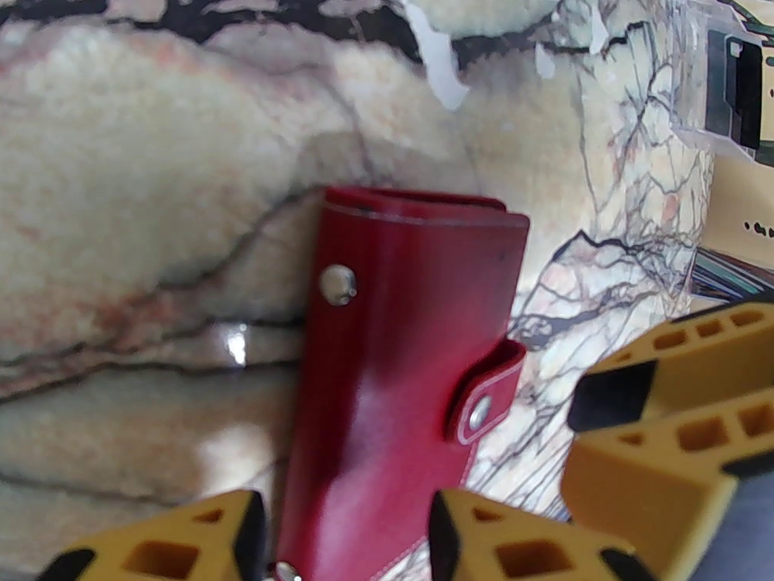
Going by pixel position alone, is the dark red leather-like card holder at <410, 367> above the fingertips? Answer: Yes
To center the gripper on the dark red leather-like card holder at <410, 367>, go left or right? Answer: Right
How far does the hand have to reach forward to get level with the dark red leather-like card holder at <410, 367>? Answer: 2.0 centimetres
